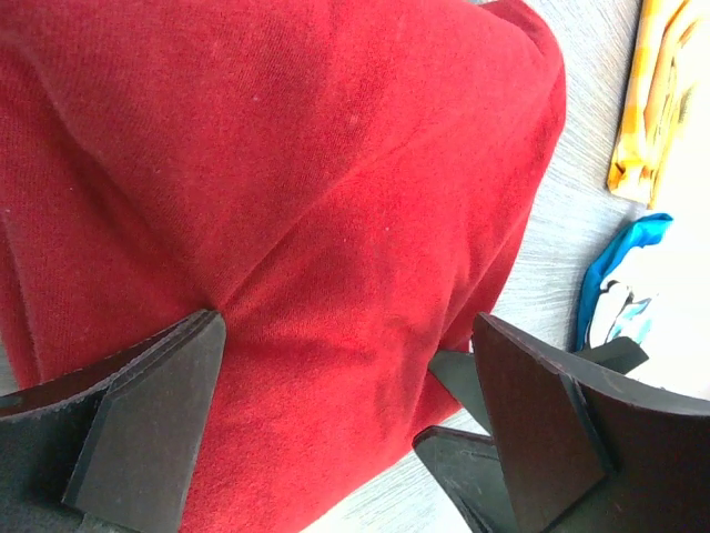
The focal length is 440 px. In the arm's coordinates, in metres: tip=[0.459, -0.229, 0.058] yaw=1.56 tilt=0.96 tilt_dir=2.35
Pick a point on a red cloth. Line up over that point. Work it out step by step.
Red cloth: at (314, 169)
Going straight down, the gripper lands at: (313, 310)
Offset right in the picture ~ -0.005 m
Offset up in the picture ~ 0.051 m
Picture right, in the arm's axes = (cos(yaw), sin(yaw)) = (cos(1.56), sin(1.56)) = (0.011, 1.000)
Picture up, in the arm's axes = (-sin(yaw), cos(yaw)) = (-1.000, 0.011)
Move = offset right * picture right + offset up * picture up = -0.005 * (0.011, 1.000) + 0.051 * (-1.000, 0.011) = (-0.051, -0.004) m
Target = tip + move = (0.459, -0.229) + (-0.051, -0.004) = (0.408, -0.233) m
Length of the move = sqrt((-0.051)**2 + (-0.004)**2) = 0.051 m
Lined up before moving (within 0.02 m)? 0.051 >= 0.02, so no
